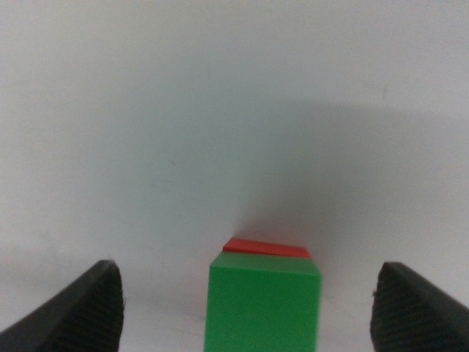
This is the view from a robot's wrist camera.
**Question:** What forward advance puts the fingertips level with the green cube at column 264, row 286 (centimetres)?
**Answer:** Close to 7.3 centimetres.

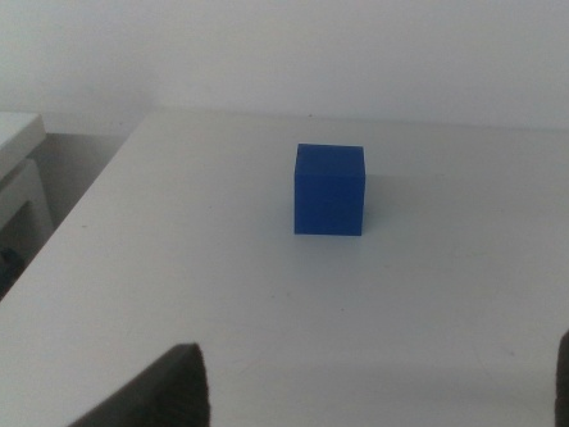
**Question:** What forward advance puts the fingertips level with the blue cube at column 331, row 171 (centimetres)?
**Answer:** Close to 30.2 centimetres.

